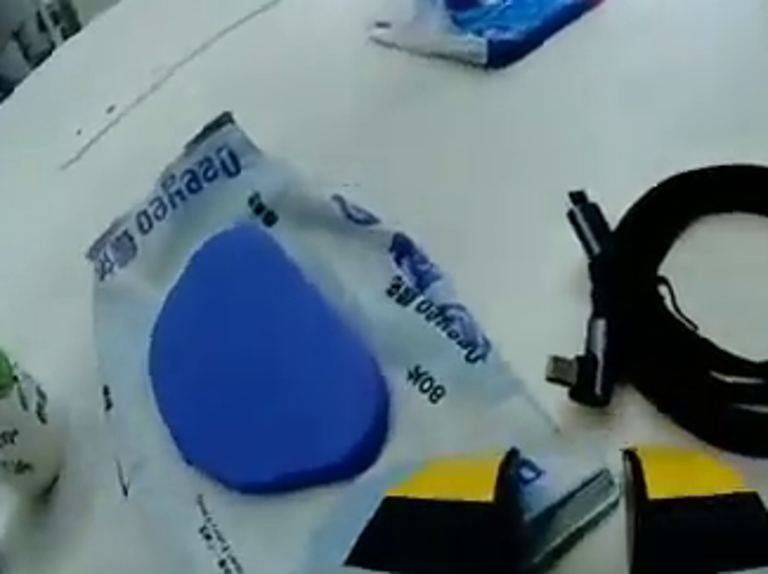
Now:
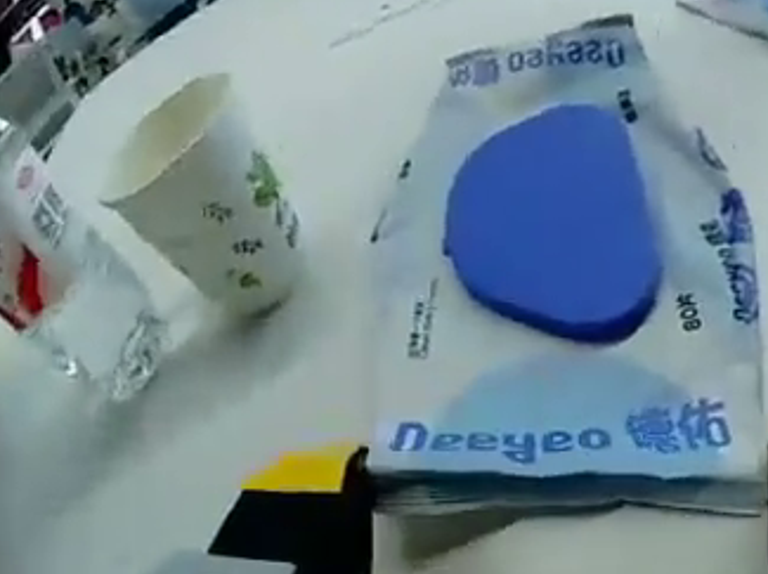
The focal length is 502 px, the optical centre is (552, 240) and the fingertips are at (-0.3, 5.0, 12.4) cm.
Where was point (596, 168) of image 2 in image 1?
[264, 292]
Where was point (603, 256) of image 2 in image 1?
[318, 380]
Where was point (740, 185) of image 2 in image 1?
[406, 227]
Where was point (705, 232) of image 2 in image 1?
[393, 296]
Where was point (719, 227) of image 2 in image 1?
[404, 283]
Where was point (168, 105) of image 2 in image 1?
out of view
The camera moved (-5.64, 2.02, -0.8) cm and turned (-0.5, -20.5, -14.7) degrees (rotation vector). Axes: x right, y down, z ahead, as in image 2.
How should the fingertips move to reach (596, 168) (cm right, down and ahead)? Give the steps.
In image 1: (264, 292)
Lens distortion: too large to triangulate
Estimated depth ≈ 18.1 cm
Right of the camera = (x - centre x) * depth / focal length = (596 - 552) * 18.1 / 502 = 1.6 cm
Down from the camera = (y - centre y) * depth / focal length = (168 - 240) * 18.1 / 502 = -2.6 cm
Offset = (right, down, depth) - fingertips = (1.6, -2.6, 18.1) - (-0.3, 5.0, 12.4) = (1.9, -7.6, 5.7) cm
Between the fingers? no
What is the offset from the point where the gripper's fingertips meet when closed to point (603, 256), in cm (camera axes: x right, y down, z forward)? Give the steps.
In image 1: (318, 380)
Lens distortion: too large to triangulate
Estimated depth ≈ 15.7 cm
Right of the camera = (x - centre x) * depth / focal length = (603 - 552) * 15.7 / 502 = 1.6 cm
Down from the camera = (y - centre y) * depth / focal length = (256 - 240) * 15.7 / 502 = 0.5 cm
Offset = (right, down, depth) - fingertips = (1.6, 0.5, 15.7) - (-0.3, 5.0, 12.4) = (1.9, -4.5, 3.3) cm
Between the fingers? no
